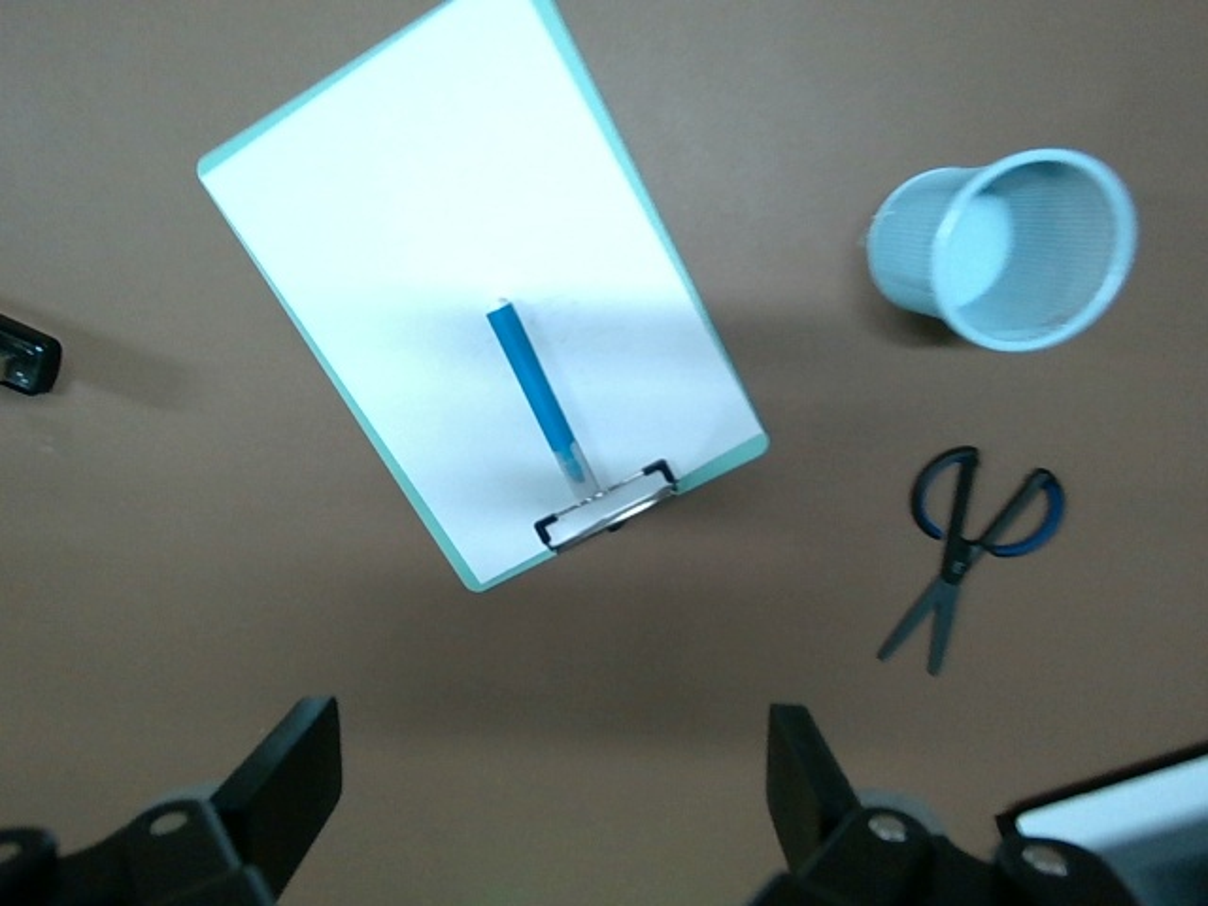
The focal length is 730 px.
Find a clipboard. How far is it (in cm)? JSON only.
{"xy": [450, 178], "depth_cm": 41.6}
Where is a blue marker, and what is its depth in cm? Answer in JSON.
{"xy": [504, 321], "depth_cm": 42.5}
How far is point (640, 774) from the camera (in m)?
0.54
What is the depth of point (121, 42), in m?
0.40
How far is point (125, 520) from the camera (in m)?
0.48
